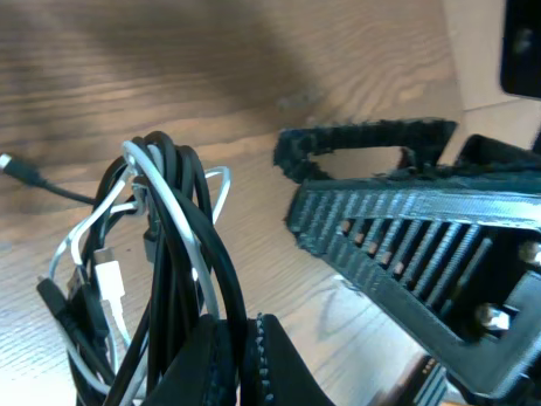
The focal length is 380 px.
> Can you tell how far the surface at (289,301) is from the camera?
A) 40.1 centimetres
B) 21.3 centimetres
A
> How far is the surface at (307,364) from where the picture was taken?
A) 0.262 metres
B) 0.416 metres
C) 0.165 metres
B
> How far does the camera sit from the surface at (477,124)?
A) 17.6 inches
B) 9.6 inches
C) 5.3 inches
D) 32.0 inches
D
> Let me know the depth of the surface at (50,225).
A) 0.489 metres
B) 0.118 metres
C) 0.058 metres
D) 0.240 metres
D
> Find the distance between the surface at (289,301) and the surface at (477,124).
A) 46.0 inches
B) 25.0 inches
B
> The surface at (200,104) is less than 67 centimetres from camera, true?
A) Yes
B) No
A
